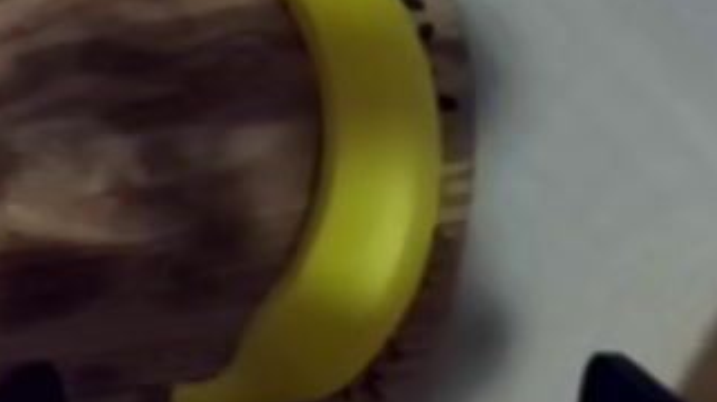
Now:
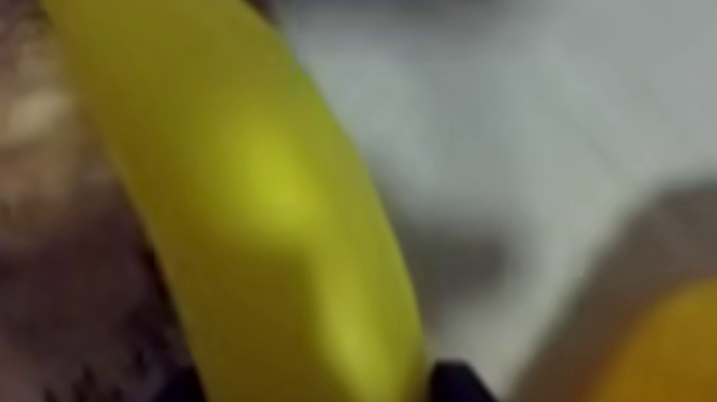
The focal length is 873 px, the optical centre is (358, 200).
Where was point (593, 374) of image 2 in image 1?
out of view
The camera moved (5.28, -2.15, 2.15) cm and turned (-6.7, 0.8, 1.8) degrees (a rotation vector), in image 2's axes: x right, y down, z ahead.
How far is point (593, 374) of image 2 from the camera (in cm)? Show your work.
Match in image 1: out of view, so can't triangulate
Depth by eye: about 26.5 cm
